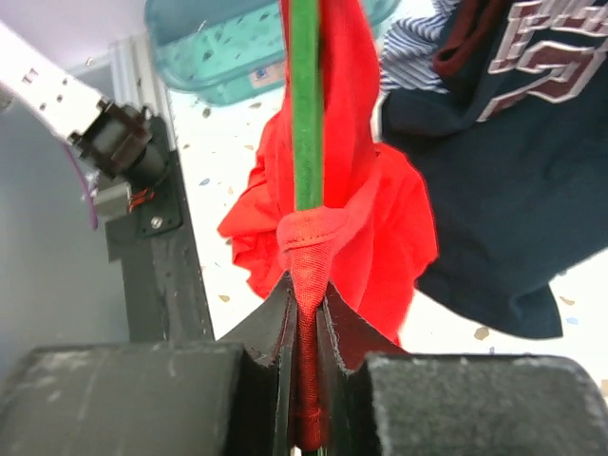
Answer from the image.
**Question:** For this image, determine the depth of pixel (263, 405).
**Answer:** 2.0in or so.

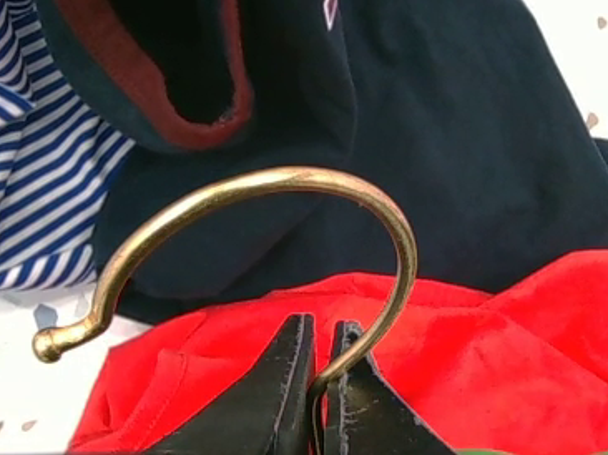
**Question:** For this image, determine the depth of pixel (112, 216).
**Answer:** 13.8in or so.

